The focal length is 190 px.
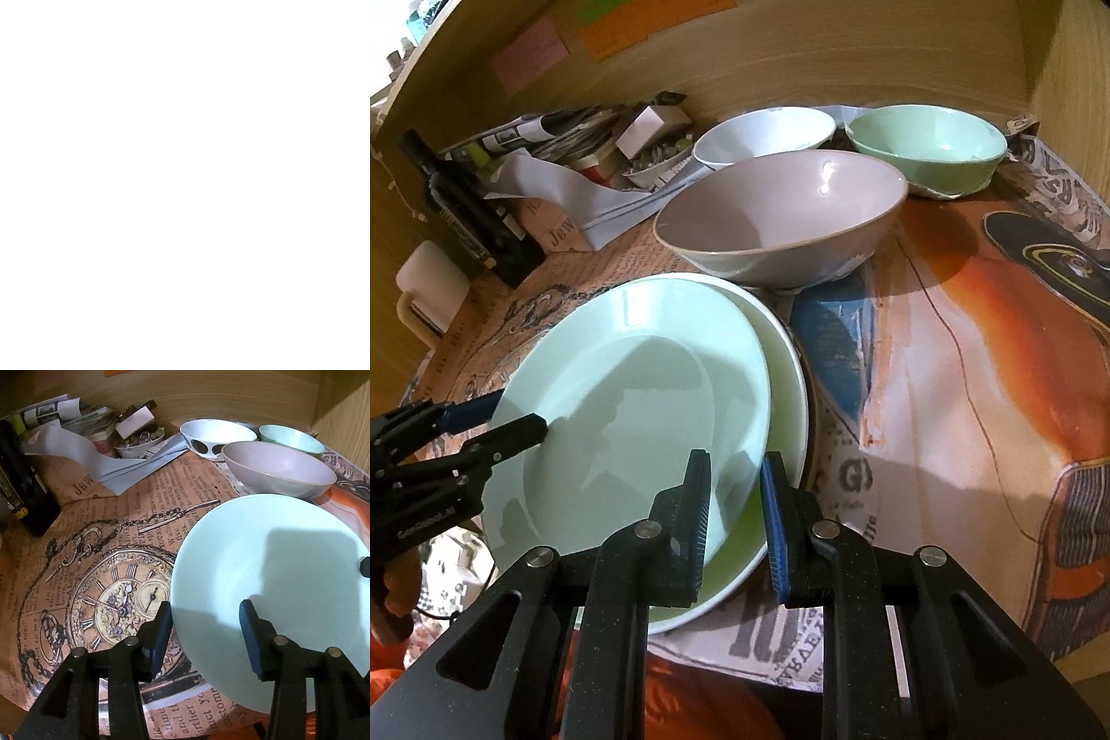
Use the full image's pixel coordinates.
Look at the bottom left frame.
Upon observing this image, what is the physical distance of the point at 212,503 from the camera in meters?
0.22

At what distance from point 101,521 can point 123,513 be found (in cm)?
3.1

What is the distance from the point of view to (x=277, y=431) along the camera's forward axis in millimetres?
318

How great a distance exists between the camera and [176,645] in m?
0.13

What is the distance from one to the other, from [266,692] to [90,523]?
10.10 inches

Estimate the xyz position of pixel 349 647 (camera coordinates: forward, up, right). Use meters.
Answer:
(0.085, -0.071, 0.120)

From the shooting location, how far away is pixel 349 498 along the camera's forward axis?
0.669ft

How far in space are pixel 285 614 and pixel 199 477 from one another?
0.750 feet

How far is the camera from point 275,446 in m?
0.24

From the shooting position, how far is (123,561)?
0.18 m

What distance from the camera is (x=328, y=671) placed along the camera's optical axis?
1.78 inches

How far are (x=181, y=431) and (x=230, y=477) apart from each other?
13.2 centimetres

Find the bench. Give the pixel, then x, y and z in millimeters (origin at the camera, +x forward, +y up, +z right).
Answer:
(135,507), at (238, 63, -67)

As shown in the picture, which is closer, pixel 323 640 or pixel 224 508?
pixel 323 640

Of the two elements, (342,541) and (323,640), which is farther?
(342,541)

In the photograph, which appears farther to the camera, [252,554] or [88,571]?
[88,571]

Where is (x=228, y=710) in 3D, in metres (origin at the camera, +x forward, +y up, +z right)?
(0.099, -0.114, 0.028)

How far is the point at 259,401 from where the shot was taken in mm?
306
